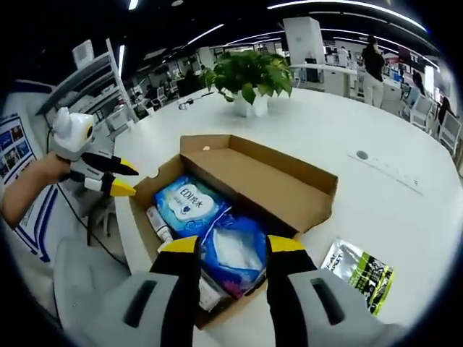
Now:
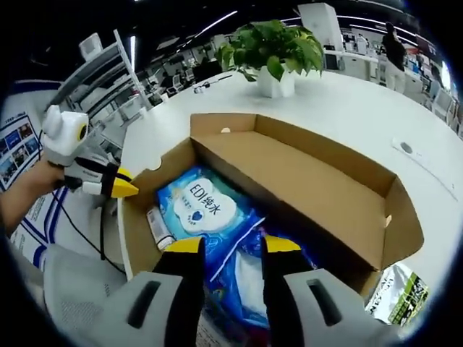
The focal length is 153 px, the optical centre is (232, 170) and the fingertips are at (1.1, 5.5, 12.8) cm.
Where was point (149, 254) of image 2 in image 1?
[149, 239]
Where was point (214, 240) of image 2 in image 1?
[199, 223]
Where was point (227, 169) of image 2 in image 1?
[207, 177]
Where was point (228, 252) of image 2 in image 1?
[208, 230]
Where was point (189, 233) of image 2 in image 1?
[181, 221]
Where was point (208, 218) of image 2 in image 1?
[194, 210]
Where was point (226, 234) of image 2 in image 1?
[207, 219]
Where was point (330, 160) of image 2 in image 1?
[285, 169]
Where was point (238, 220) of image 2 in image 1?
[215, 210]
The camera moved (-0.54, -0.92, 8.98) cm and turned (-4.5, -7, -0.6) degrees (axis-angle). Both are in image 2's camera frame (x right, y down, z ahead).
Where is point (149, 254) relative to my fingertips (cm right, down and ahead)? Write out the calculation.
Match in image 1: (149, 239)
Lens distortion: too large to triangulate
Estimated depth: about 15.4 cm
Right of the camera: about -10.7 cm
Down from the camera: about 10.7 cm
From the fingertips = (right, down, depth) - fingertips = (-10.7, 10.7, 15.4) - (1.1, 5.5, 12.8) = (-11.8, 5.2, 2.6) cm
Would the fingertips close on that exact spot? no
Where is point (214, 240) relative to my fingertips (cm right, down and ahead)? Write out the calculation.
Match in image 1: (199, 223)
Lens distortion: small
Without the rotation = (199, 223) rotated by (4.5, 7, 0.6) degrees = (218, 209)
Parallax in y = 209 - 240 = -31 px
Pixels from centre = 209 - 170 = 39 px
Depth = (focal length * move down - pixels from centre * move ahead) / parallax = (153 * (-0.92) - 39 * 8.98) / (-31) = (-140.76 - 350.22) / (-31) = -490.98 / (-31) = 15.8 cm
Right of the camera: about -2.0 cm
Down from the camera: about 7.8 cm
From the fingertips = (right, down, depth) - fingertips = (-2.0, 7.8, 15.8) - (1.1, 5.5, 12.8) = (-3.1, 2.3, 3.0) cm
Would the fingertips close on that exact spot? no
